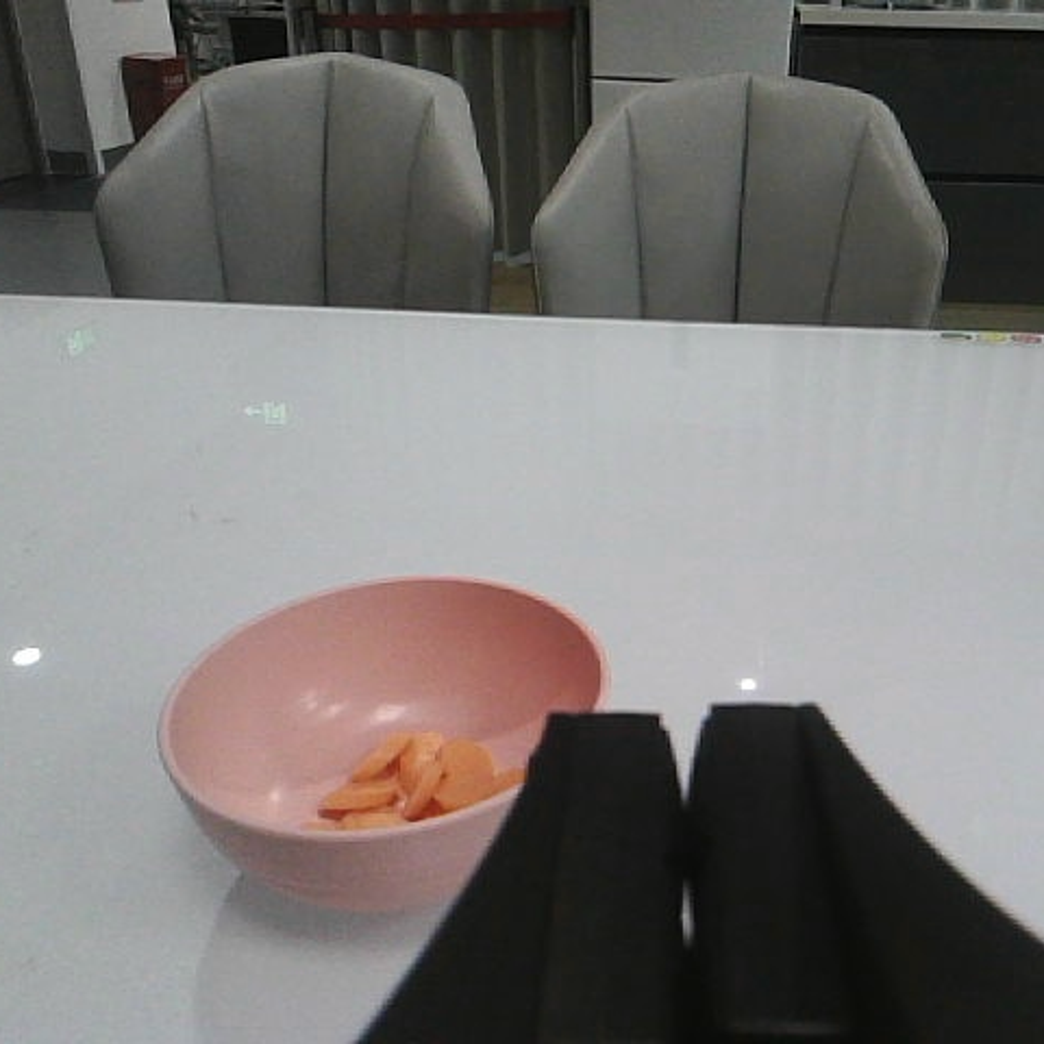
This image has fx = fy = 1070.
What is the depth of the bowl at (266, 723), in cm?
36.2
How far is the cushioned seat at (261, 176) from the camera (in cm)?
125.9
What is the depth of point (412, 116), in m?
1.296
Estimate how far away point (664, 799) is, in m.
0.099
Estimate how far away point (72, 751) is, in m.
0.393
